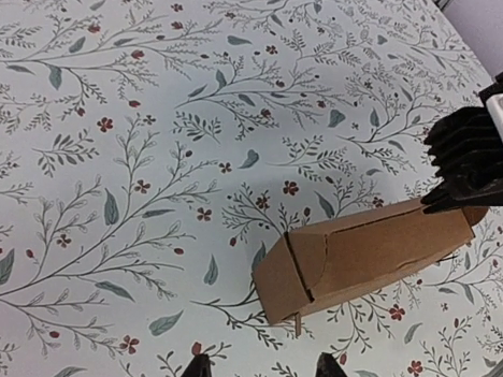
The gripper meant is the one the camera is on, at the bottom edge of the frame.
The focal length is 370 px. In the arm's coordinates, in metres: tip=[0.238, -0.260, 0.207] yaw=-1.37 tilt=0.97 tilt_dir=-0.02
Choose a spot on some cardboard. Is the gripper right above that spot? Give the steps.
Cardboard: at (327, 263)
Spot straight below the gripper: (185, 365)
Offset right in the picture: about 0.070 m
Offset up in the picture: about 0.064 m
Picture right, in the arm's axes = (cos(yaw), sin(yaw)) = (cos(-1.37), sin(-1.37)) = (0.199, -0.980)
Picture up, in the arm's axes = (-sin(yaw), cos(yaw)) = (0.980, 0.199)
Move = offset right * picture right + offset up * picture up = 0.070 * (0.199, -0.980) + 0.064 * (0.980, 0.199) = (0.077, -0.056) m
Target = tip + move = (0.238, -0.260) + (0.077, -0.056) = (0.315, -0.316) m
Length of the move = sqrt(0.077^2 + (-0.056)^2) = 0.095 m
Lined up (within 0.02 m)? 0.095 >= 0.02, so no
